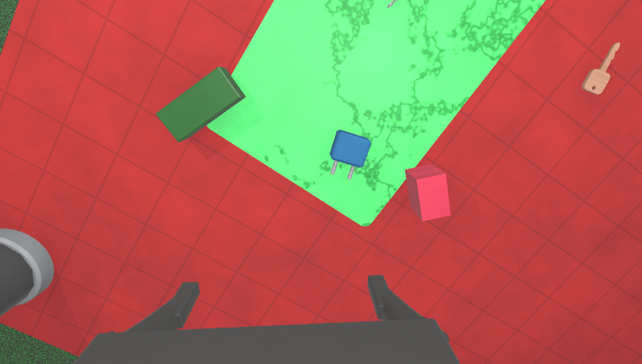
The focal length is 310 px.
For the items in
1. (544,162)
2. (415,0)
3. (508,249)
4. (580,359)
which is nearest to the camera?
(415,0)

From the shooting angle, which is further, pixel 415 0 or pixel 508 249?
pixel 508 249

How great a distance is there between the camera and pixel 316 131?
331 millimetres

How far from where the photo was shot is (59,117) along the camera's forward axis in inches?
12.68

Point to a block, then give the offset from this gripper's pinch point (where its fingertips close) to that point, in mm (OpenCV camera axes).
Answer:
(201, 104), offset (-96, -124, 141)

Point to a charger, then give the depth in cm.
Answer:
(349, 150), 31.3 cm

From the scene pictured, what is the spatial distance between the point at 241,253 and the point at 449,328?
286 millimetres

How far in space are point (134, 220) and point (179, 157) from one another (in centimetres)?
9.4

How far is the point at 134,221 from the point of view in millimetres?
356

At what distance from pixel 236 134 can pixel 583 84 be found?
36.5 cm

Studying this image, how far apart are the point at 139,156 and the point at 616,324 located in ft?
2.068

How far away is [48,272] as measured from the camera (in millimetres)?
364

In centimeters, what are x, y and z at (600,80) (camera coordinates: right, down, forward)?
(28.7, -10.5, 32.0)

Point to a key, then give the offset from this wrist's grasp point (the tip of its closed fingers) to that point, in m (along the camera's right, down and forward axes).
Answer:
(599, 74), offset (0.303, -0.160, 0.164)

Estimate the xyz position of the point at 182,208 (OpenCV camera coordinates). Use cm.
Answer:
(-15.7, 3.0, 35.3)

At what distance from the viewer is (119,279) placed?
37.7 centimetres

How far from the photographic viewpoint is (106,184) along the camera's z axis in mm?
343

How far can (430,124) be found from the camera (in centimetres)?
33.2

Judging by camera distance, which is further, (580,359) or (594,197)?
(580,359)

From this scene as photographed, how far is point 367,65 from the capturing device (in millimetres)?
314
